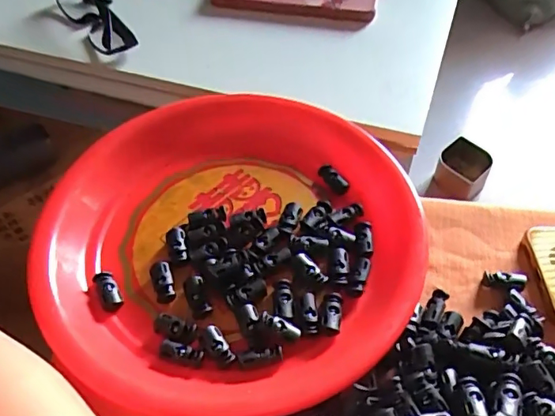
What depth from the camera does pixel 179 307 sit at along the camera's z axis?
1.130ft

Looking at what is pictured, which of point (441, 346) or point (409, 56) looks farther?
point (409, 56)

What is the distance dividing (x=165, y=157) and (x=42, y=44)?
0.582 ft

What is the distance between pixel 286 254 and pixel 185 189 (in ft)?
0.33

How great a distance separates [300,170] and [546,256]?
0.19 m

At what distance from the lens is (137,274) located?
0.36 m

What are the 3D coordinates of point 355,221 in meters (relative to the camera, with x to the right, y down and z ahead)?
(0.057, 0.010, 0.383)

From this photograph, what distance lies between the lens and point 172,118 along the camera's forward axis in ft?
1.40

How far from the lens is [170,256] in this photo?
14.24 inches

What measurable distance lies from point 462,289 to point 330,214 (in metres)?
0.11

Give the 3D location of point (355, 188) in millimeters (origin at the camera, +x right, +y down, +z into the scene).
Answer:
(60, -15, 401)

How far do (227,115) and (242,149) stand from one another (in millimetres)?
34

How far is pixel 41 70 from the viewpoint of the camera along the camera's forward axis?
0.50m

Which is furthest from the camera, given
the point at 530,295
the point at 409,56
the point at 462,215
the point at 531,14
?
the point at 531,14

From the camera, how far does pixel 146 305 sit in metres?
0.35

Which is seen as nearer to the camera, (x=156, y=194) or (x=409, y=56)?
(x=156, y=194)

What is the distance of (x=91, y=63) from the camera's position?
477 mm

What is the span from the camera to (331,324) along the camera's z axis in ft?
1.07

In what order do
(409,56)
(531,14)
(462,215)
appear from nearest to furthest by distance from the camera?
1. (462,215)
2. (409,56)
3. (531,14)

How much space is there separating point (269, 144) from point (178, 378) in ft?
0.65

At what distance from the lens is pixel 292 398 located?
28.7cm

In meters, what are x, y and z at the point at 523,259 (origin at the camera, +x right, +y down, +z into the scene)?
(0.177, 0.037, 0.368)

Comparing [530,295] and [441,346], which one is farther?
[530,295]
